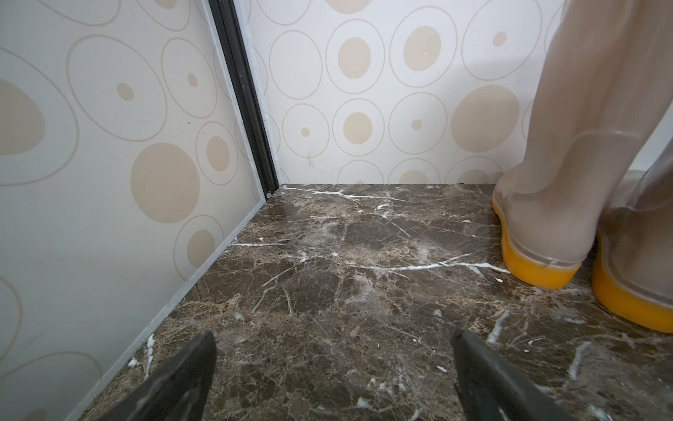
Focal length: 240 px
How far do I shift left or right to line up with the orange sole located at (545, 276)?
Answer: Right 0.207 m
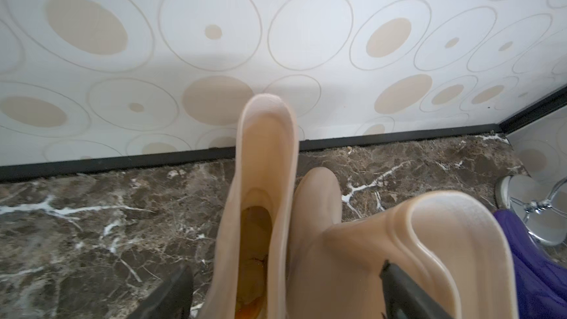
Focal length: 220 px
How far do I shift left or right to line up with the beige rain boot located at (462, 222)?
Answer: Right 0.104 m
